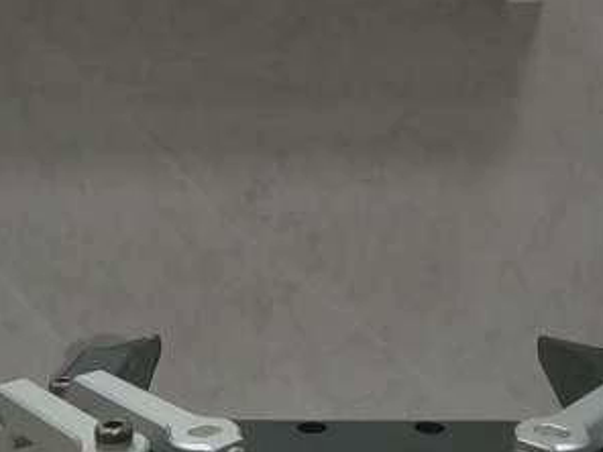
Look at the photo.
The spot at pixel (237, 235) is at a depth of 60.9 centimeters.
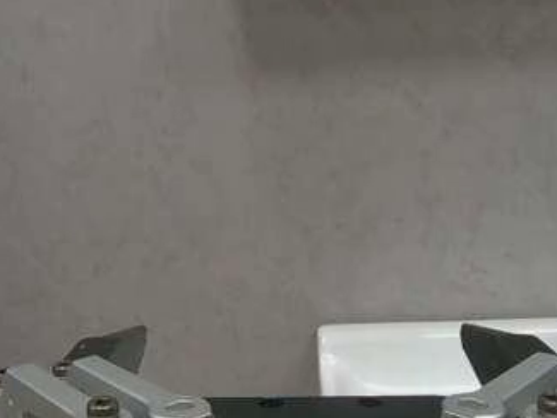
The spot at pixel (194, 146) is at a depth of 59.6 centimeters.
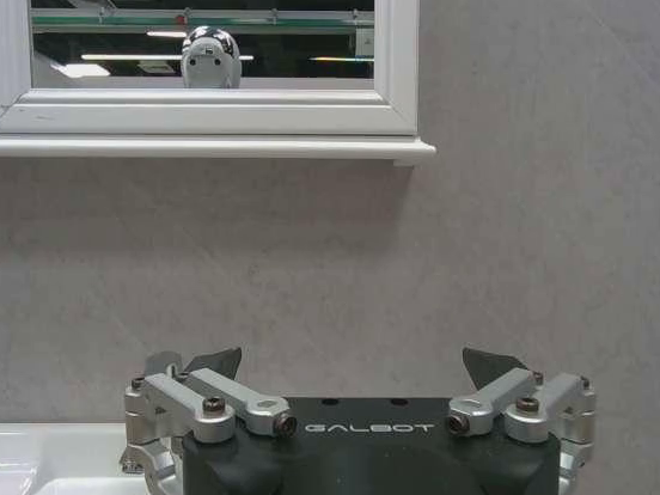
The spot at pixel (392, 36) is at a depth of 50.5 centimeters.
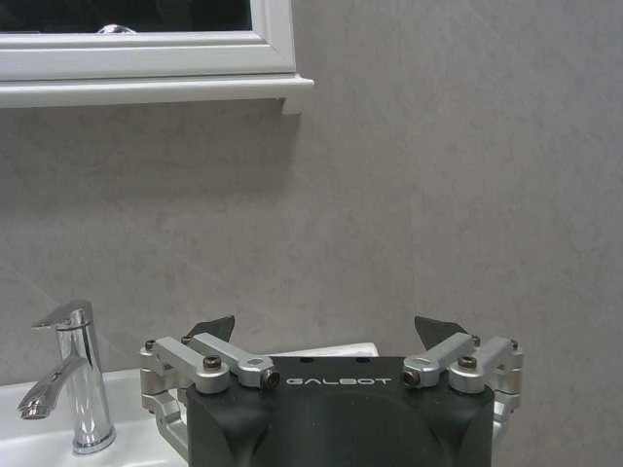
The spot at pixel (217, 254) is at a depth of 56.7 centimeters.
